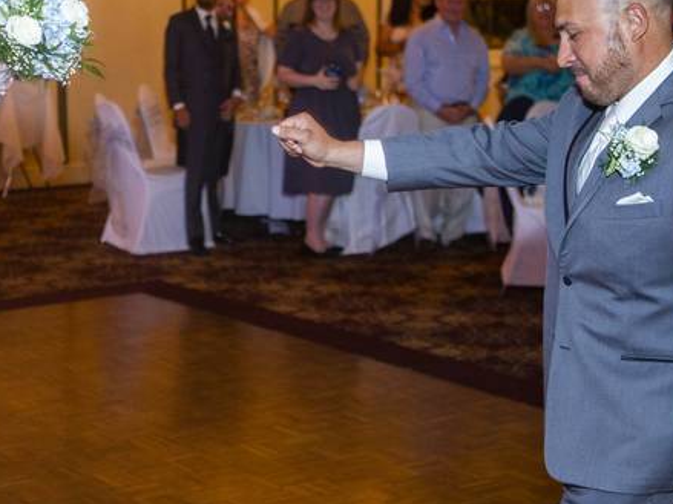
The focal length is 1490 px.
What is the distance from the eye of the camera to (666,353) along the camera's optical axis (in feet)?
8.45

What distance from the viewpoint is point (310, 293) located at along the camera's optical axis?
826cm

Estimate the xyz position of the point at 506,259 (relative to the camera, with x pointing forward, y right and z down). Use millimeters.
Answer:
(8310, 928, 43)

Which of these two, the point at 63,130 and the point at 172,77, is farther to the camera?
the point at 63,130

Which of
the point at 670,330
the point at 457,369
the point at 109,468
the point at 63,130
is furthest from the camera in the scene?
the point at 63,130

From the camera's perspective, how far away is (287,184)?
9326 millimetres

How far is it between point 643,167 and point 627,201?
0.07 m

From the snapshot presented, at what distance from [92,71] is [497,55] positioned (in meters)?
12.8

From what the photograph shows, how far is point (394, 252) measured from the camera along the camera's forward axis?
963 cm

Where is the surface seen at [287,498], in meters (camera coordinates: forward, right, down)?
(4.88, -0.16, 0.81)

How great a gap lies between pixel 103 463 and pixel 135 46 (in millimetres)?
8387

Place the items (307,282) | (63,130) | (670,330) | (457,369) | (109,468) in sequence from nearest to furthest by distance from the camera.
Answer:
(670,330), (109,468), (457,369), (307,282), (63,130)

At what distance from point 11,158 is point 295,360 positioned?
18.6 feet

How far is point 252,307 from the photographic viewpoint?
7.90m

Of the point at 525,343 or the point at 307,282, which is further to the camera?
the point at 307,282

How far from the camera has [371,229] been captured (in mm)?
9480

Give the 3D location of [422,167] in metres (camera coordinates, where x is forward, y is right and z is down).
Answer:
(3.09, 0.17, -0.17)

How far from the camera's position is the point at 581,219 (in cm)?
261

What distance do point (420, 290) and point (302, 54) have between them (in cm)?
168

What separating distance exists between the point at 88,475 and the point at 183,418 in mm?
771

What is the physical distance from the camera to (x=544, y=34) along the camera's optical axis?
28.8 feet

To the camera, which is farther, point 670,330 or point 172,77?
point 172,77

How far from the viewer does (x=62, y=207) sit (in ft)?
37.7
